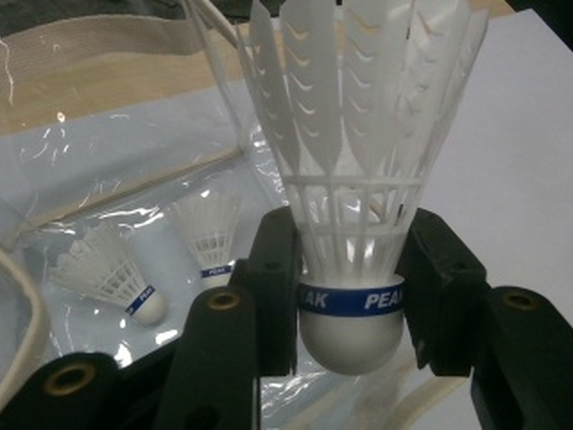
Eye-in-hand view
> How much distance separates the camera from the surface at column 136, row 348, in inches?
12.1
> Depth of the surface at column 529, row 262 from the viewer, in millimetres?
402
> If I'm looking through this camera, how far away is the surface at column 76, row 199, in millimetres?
346
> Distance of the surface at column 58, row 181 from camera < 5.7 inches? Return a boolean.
False
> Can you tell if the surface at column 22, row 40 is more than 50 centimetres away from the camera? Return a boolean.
False
